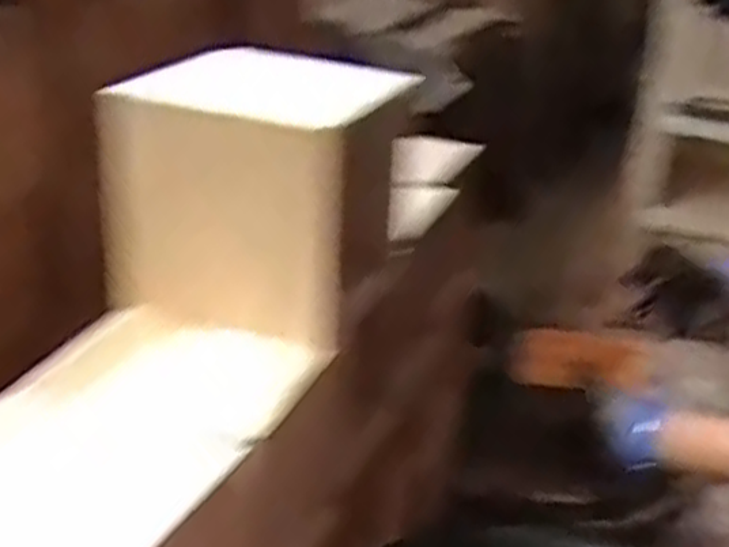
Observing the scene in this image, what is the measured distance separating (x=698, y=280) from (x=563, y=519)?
299 millimetres

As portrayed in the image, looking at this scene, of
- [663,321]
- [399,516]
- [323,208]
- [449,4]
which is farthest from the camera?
[449,4]

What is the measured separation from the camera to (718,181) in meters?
1.94

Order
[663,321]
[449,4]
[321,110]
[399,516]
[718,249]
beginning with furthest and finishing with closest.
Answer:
[449,4], [718,249], [663,321], [399,516], [321,110]

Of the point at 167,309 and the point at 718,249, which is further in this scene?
the point at 718,249

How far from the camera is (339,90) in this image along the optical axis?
595mm

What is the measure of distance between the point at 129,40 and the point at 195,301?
1.181 ft

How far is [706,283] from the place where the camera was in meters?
0.98

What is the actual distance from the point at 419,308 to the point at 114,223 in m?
0.31

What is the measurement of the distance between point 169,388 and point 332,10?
2032mm

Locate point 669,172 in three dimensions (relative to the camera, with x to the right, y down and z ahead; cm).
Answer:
(61.6, -20.5, 201.3)

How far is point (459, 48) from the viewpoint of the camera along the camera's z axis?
236.1 centimetres

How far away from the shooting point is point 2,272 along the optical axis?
28.38 inches

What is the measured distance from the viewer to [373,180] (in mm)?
605

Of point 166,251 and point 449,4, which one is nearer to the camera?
point 166,251

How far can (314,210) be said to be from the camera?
50.2 centimetres

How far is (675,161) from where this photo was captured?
77.19 inches

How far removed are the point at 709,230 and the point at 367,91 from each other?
1.42 m

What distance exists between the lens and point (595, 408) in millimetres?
985

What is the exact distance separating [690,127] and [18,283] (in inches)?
56.10

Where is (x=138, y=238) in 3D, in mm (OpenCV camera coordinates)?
(-120, -18, 539)

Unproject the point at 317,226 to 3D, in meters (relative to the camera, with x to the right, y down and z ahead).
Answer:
(-0.024, -0.024, 0.508)

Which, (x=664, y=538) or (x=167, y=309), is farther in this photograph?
(x=664, y=538)
